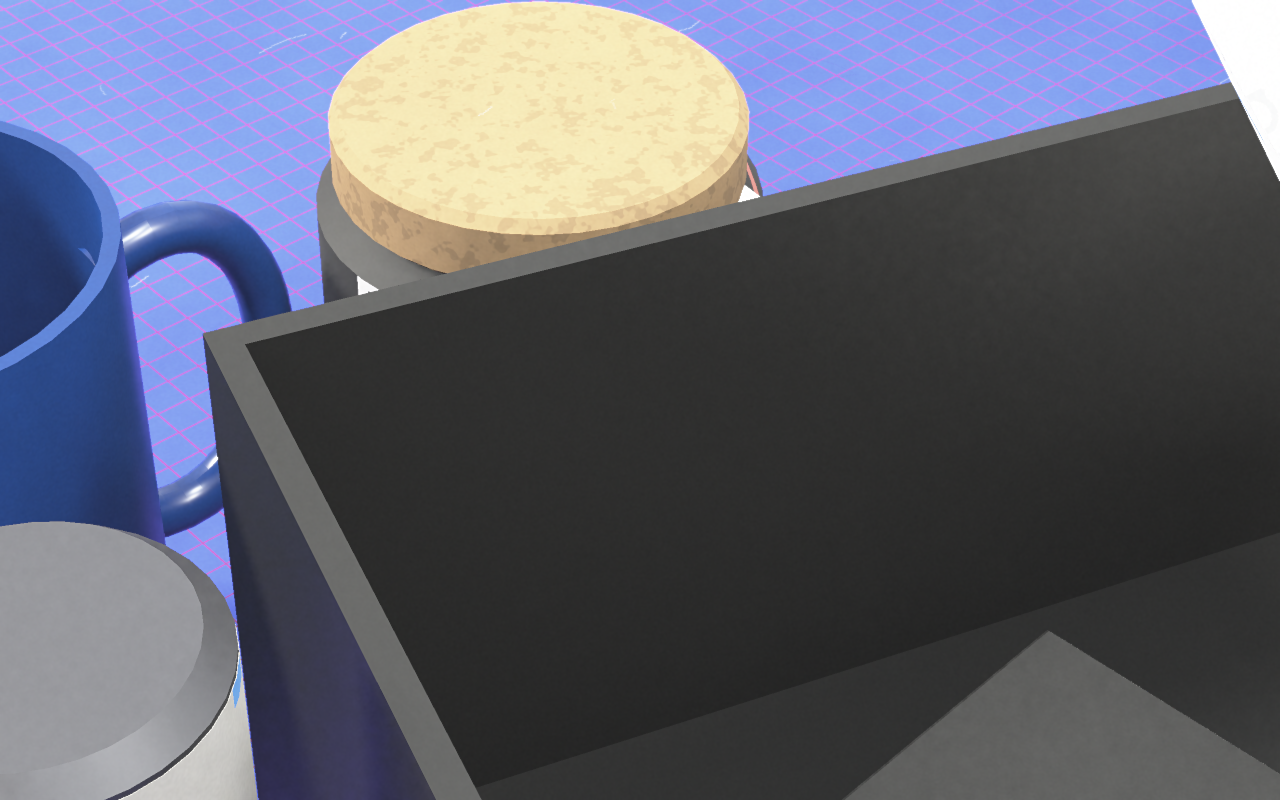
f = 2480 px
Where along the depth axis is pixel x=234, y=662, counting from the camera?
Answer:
~12.4 inches.
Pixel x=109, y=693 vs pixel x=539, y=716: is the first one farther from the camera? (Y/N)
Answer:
N.
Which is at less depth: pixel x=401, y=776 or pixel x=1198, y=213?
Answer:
Pixel x=401, y=776.
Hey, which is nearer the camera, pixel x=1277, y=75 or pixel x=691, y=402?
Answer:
Pixel x=1277, y=75.
